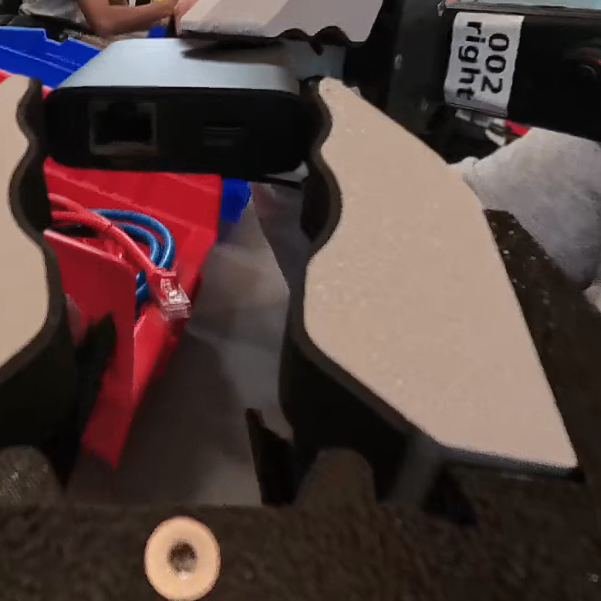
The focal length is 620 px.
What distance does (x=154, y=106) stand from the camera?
11.2 cm

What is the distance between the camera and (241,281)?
48.0 centimetres

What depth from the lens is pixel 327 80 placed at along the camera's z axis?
118mm

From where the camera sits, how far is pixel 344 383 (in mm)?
75

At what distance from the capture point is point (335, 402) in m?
0.077

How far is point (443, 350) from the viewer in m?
0.079

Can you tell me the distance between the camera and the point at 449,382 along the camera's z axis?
77 mm

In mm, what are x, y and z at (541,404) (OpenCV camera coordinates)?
(24, 9, 77)

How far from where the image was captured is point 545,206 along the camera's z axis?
1.319 ft

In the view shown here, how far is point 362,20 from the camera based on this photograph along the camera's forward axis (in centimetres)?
20.0
